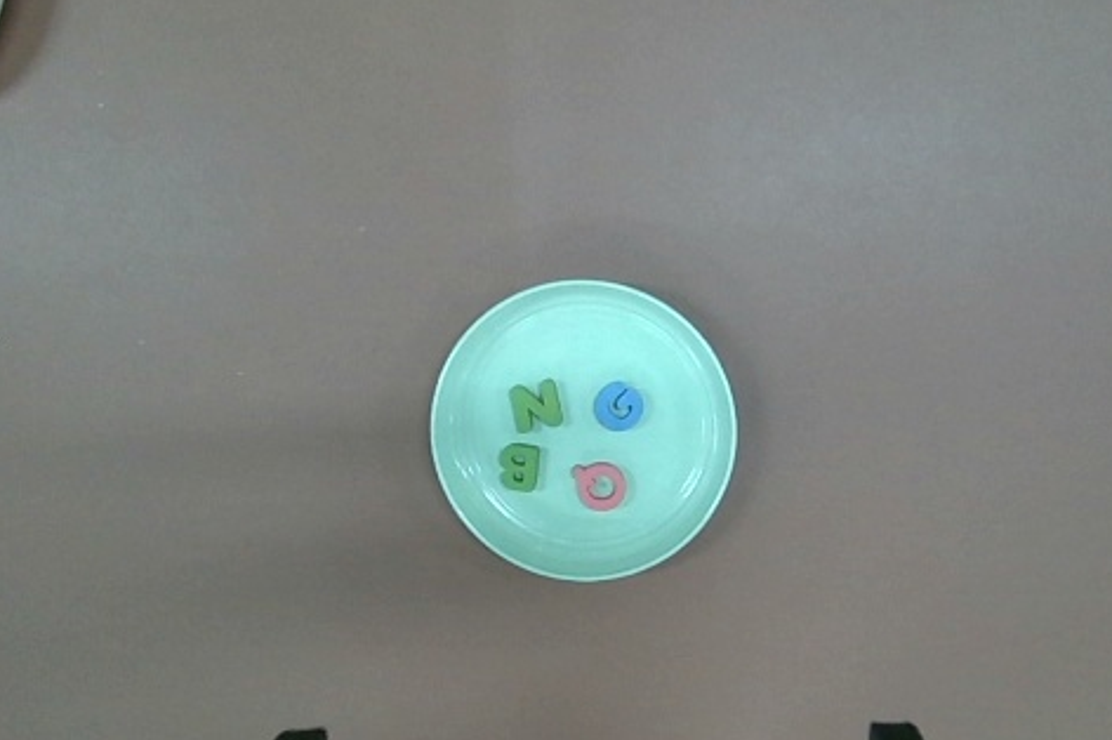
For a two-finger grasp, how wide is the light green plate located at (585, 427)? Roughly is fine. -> 20 centimetres
